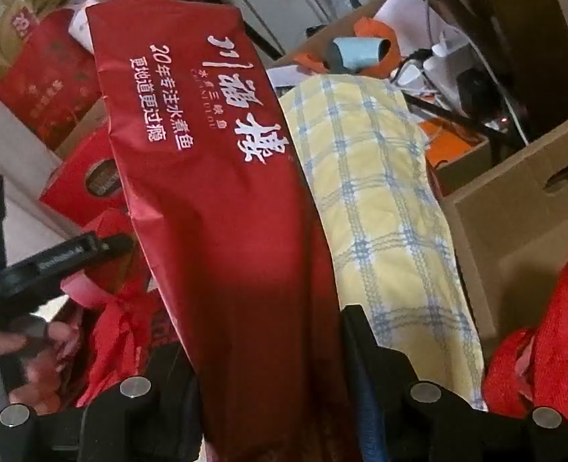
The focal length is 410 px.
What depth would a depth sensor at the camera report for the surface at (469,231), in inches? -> 13.4
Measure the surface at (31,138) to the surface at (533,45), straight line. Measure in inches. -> 36.7
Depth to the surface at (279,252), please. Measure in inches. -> 4.5
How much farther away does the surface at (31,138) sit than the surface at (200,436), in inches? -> 27.2
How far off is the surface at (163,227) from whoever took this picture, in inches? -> 4.1
